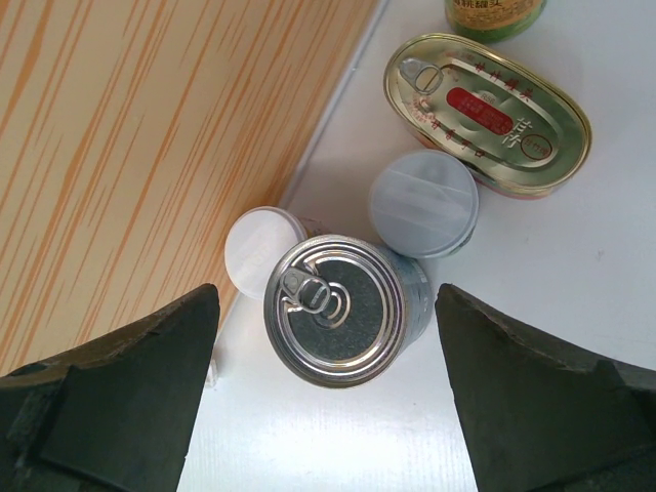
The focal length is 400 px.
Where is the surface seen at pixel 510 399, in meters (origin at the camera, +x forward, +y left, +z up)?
(0.090, -0.041, -0.035)

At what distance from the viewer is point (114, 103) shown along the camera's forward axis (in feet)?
0.609

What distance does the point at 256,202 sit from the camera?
1.053ft

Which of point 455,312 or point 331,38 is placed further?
point 331,38

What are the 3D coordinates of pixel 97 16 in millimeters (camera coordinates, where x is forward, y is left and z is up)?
(163, 96, 94)

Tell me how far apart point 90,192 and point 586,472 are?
0.217m

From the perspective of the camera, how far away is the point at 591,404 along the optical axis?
0.062m

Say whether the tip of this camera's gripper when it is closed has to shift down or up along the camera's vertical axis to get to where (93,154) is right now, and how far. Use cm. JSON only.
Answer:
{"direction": "up", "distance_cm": 6.0}

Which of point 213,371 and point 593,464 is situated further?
point 213,371

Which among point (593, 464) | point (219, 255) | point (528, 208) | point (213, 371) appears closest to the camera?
point (593, 464)

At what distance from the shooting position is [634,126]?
0.268m

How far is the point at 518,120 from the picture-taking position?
25.7cm

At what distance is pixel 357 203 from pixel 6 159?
0.233 metres

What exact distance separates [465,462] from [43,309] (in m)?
0.293

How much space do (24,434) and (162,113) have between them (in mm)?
188

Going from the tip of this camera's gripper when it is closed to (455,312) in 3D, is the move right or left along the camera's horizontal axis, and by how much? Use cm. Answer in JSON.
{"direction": "right", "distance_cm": 4.1}

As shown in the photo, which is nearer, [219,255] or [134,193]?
[134,193]

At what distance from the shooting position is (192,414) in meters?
0.120

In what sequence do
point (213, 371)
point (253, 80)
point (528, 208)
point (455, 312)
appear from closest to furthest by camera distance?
point (455, 312) < point (253, 80) < point (528, 208) < point (213, 371)

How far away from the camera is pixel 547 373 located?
0.075 metres

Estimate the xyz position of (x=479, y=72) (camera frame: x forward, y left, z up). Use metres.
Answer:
(0.267, -0.099, 0.116)

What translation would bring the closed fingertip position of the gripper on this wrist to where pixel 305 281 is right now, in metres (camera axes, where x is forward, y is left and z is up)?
(0.081, 0.013, -0.004)

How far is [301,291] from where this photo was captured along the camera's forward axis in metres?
0.233

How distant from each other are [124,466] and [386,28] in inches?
13.92

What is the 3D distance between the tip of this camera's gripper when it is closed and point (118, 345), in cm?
7.6

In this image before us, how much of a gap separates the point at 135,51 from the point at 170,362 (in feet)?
0.497

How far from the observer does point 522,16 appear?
0.274 m
